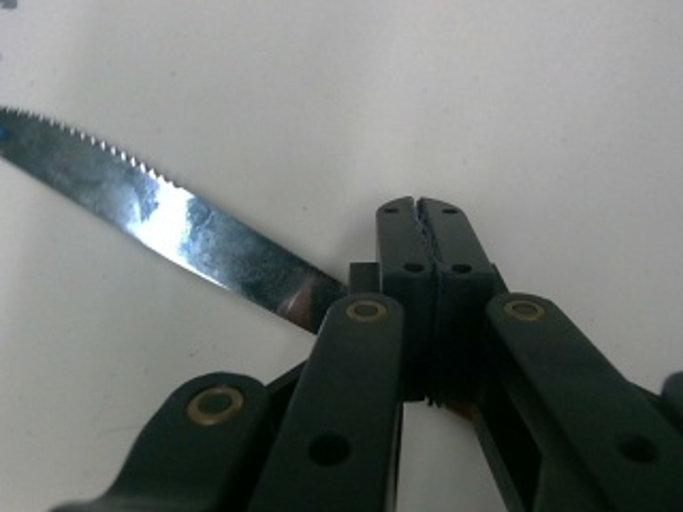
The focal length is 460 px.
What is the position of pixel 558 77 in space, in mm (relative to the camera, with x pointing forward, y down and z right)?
(106, -43, 52)

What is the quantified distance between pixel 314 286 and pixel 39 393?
0.220 ft

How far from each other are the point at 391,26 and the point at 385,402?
87 mm

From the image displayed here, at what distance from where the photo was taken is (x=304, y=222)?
10.9 centimetres

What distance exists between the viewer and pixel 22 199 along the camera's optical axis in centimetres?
11.0

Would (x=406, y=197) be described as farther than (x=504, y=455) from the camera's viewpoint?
Yes

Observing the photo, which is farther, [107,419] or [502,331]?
[107,419]

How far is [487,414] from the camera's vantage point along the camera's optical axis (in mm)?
77

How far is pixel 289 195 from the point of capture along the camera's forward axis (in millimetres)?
109

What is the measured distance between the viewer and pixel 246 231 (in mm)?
110

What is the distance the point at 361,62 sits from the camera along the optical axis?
10.8cm

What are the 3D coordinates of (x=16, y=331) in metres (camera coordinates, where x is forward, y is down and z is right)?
(0.111, 0.017, -0.073)

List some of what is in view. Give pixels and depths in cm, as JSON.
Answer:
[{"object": "knife blade", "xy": [154, 220], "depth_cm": 11.0}]

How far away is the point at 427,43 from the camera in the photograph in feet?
0.351

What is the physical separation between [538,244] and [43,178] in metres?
0.115

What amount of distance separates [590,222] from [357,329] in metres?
0.071

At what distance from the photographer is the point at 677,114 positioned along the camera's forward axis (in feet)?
0.347
